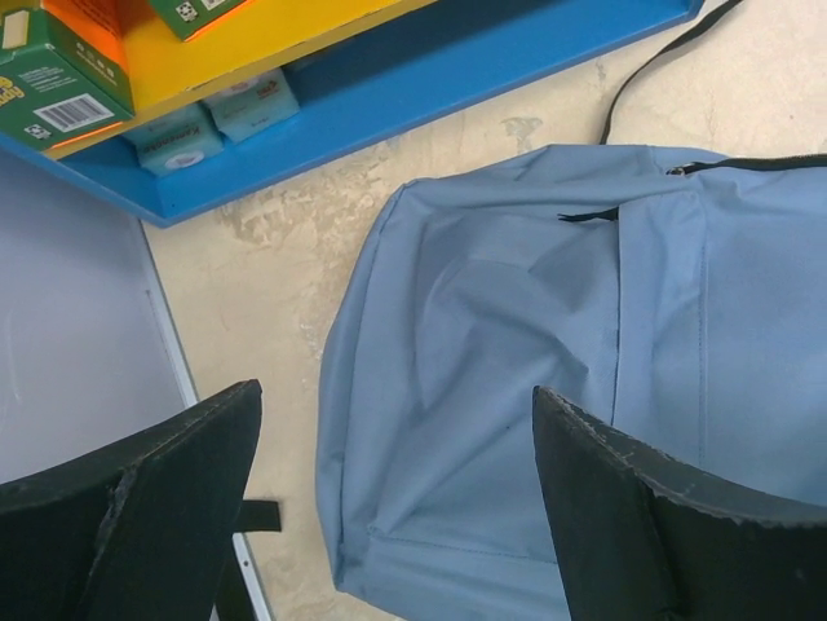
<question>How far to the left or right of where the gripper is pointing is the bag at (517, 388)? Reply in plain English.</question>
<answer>For the bag at (517, 388): 0.060 metres right.</answer>
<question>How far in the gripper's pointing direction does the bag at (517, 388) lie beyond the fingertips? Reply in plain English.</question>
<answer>0.070 metres along the approach axis.</answer>
